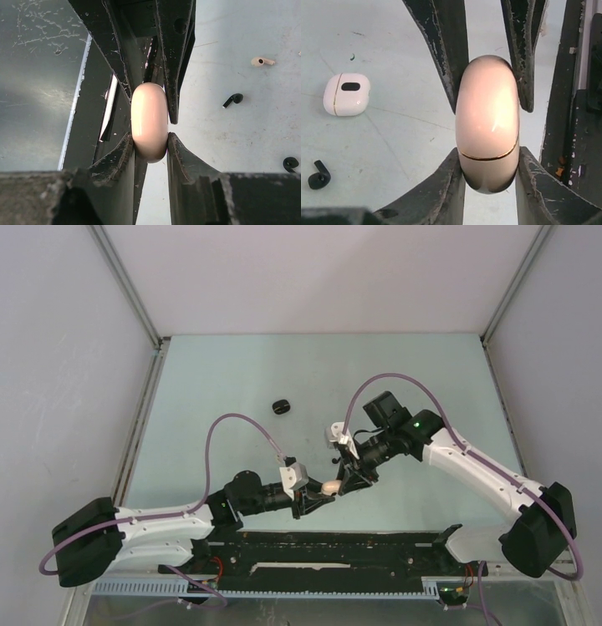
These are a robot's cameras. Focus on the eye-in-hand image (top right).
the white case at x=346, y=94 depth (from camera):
0.346 metres.
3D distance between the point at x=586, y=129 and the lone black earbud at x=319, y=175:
0.277 metres.
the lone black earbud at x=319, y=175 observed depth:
0.306 metres.
